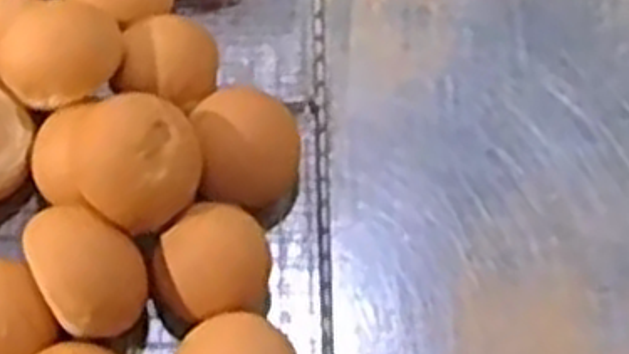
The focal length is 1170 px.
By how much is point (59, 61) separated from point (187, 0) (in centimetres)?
14.3

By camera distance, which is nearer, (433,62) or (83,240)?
(83,240)

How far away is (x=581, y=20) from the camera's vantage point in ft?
2.793

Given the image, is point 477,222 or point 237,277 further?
point 477,222

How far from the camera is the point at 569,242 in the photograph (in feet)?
2.511

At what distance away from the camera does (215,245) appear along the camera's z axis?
695mm

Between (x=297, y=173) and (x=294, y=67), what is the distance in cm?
9.0

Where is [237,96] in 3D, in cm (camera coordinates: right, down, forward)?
(-4.9, -5.1, 73.5)

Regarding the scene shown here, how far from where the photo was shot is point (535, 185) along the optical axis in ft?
2.580

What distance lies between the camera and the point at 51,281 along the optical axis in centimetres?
66.4

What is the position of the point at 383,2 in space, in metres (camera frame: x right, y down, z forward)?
(0.049, -0.127, 0.858)

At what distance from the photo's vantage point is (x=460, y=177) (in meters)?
0.787

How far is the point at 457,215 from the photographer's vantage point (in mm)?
774

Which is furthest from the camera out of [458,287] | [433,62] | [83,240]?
[433,62]

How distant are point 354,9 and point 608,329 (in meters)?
0.287

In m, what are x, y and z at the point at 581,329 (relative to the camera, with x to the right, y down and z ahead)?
(0.163, 0.094, 0.737)

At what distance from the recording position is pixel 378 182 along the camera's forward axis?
782 millimetres

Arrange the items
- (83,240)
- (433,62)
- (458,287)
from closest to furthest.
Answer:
(83,240) → (458,287) → (433,62)

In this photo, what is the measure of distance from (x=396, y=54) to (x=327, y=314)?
0.681ft

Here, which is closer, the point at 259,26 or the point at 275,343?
the point at 275,343

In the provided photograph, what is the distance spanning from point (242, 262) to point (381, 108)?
0.571 feet

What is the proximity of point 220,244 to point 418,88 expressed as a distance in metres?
0.208

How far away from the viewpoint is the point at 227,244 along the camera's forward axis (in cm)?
69.7
